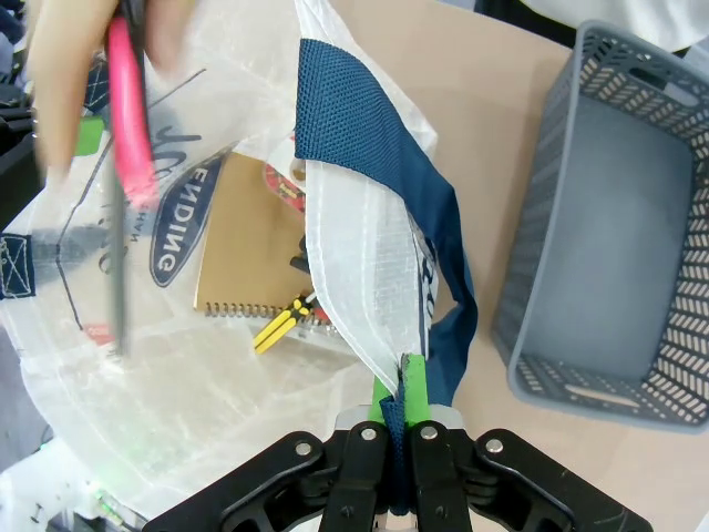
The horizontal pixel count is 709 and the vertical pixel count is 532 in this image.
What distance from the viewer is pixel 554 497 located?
0.225ft

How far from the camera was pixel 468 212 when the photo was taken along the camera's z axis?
0.359m

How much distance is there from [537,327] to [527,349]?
0.078ft

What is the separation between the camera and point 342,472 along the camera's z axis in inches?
3.26

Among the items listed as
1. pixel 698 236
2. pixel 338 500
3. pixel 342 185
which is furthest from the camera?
pixel 698 236

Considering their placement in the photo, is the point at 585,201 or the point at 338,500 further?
the point at 585,201

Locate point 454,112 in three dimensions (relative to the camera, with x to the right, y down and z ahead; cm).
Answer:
(9.6, -15.6, 35.6)

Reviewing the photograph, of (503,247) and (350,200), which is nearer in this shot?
(350,200)

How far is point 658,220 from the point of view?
34.4 centimetres

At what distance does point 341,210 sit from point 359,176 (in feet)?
0.037

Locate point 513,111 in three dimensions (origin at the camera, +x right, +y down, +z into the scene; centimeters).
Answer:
(15.7, -16.1, 35.2)

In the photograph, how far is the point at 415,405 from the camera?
0.112m

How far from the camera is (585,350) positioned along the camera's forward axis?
356 millimetres

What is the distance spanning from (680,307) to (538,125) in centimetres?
24.6

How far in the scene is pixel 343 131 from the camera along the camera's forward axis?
10.7 centimetres

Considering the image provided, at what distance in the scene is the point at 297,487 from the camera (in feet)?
0.282

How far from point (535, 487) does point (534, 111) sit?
37.6 centimetres
